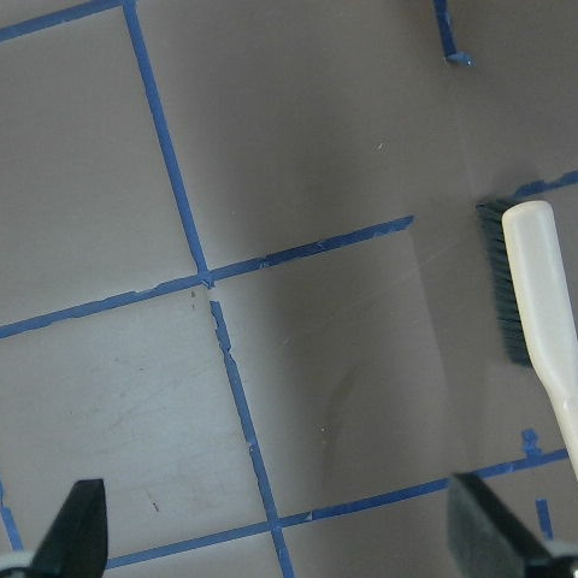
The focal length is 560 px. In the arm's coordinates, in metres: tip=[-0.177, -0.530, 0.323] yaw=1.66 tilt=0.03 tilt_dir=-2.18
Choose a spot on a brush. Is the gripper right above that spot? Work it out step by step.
Brush: pixel (522, 235)
Going straight down, the gripper lands at: (254, 320)
Gap right in the image ≈ 0.202 m
Gap up in the image ≈ 0.069 m
Image right, in the arm's axes = (cos(yaw), sin(yaw)) = (cos(1.66), sin(1.66)) = (-0.089, 0.996)
Image up, in the arm's axes = (-sin(yaw), cos(yaw)) = (-0.996, -0.089)
Move = gap right × image right + gap up × image up = 0.202 × (-0.089, 0.996) + 0.069 × (-0.996, -0.089) = (-0.087, 0.195) m
Target = tip + move = (-0.177, -0.530) + (-0.087, 0.195) = (-0.264, -0.335) m
Length of the move = √((-0.087)² + 0.195²) = 0.214 m
Lined up (within 0.02 m)? 0.214 ≥ 0.02, so no
